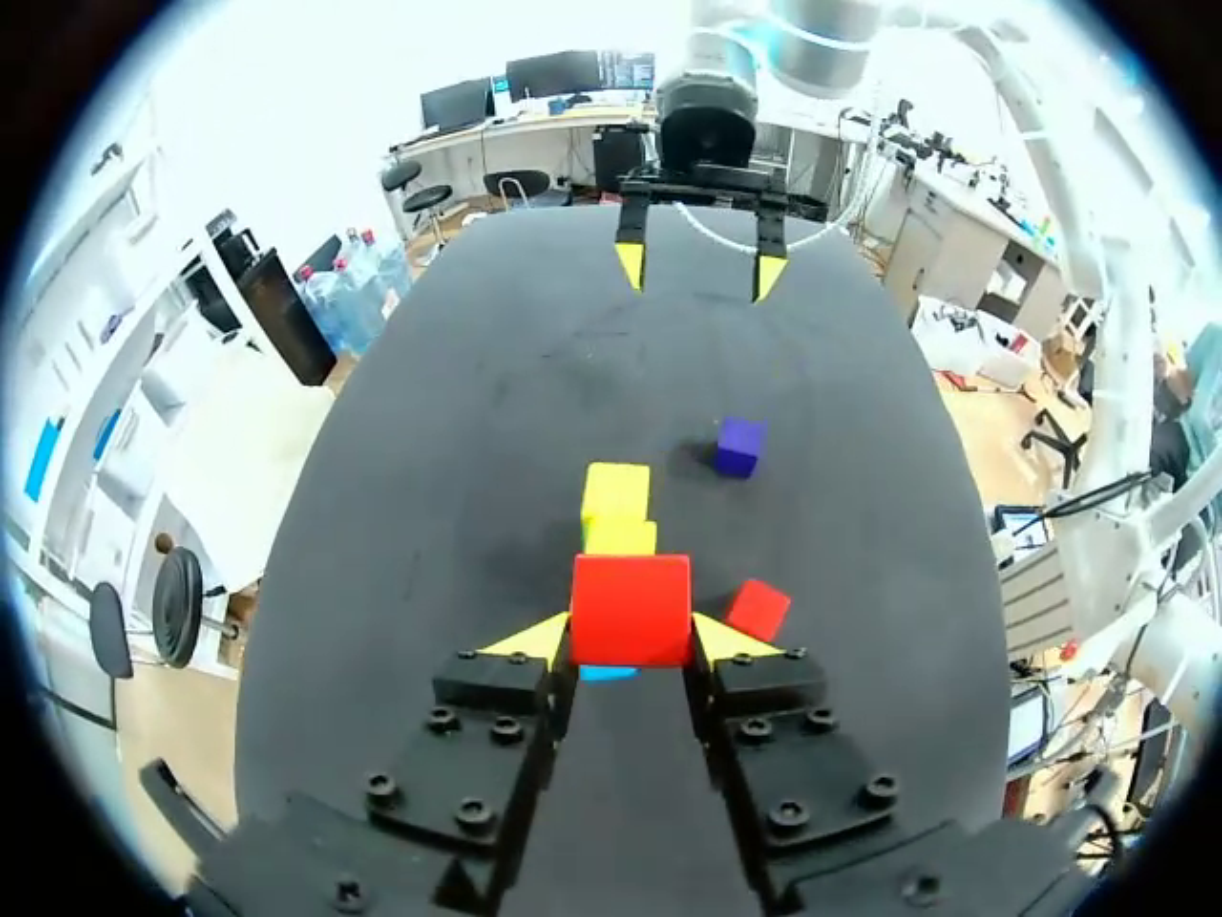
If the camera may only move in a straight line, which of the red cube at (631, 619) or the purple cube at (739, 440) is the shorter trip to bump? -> The red cube
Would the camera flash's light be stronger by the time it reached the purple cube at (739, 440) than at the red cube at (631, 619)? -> No
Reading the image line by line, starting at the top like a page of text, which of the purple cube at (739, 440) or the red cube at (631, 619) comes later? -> The red cube
